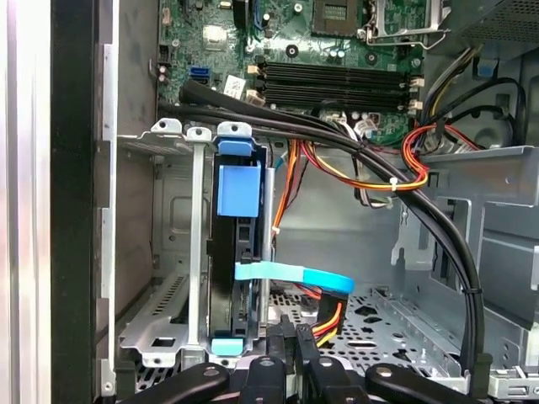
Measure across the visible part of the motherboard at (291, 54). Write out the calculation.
Physical size ≈ 23.1 cm
Edge pixels: (160, 28), (411, 79)
Apparent size = √((411 − 160)² + (79 − 28)²) = 256 px
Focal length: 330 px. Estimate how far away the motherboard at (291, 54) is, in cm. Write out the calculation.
Depth = focal length × physical size ÷ apparent size = 330 × 23.1 ÷ 256 = 29.8 cm
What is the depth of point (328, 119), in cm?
29.1
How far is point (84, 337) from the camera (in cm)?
15.6
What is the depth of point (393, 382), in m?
0.102
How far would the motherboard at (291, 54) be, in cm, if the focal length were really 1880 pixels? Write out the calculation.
Depth = focal length × physical size ÷ apparent size = 1880 × 23.1 ÷ 256 = 169.6 cm
